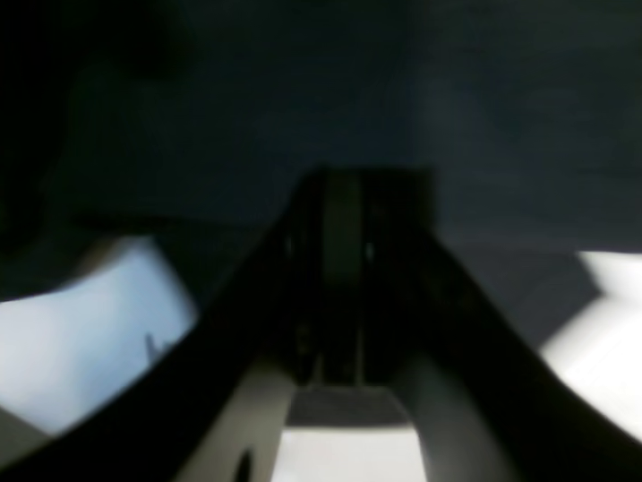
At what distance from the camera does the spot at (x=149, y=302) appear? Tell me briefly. Approximately 7.7 inches.
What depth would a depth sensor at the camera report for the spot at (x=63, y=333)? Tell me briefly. 8.5 inches, roughly.
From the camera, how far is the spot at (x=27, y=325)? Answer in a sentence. It's 8.7 inches away.
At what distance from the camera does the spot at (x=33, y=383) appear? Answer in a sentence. I'd estimate 9.1 inches.
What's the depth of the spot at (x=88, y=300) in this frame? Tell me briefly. Around 8.2 inches.
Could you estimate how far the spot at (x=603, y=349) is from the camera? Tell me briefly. Maybe 5.8 inches.
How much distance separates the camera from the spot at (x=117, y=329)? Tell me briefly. Depth: 8.1 inches.
